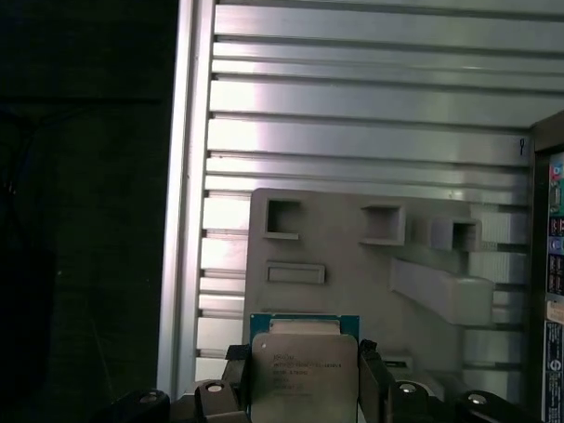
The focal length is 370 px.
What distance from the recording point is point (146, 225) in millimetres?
1204

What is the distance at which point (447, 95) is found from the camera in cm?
37.6

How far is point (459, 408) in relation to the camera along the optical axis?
4.27 inches

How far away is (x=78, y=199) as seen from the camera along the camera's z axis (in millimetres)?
1209

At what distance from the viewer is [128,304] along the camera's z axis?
1193mm

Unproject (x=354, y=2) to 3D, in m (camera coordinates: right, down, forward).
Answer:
(0.075, -0.216, 0.379)

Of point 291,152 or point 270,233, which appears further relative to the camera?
point 291,152

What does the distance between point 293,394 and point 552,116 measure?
1.136ft

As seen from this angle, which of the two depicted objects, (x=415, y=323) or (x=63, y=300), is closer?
(x=415, y=323)

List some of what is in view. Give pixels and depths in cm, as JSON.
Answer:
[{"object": "grey plastic fixture block", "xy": [357, 257], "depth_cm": 36.2}, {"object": "flat square cpu", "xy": [304, 378], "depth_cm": 14.7}]

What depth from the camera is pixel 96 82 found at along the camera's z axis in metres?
1.218

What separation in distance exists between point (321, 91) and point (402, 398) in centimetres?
32.3

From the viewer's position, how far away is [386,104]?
375 mm

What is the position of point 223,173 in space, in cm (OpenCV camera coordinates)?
(-5.9, -3.8, 37.3)

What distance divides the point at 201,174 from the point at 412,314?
251 millimetres

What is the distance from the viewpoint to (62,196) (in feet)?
3.968

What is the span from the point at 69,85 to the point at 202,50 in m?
1.082
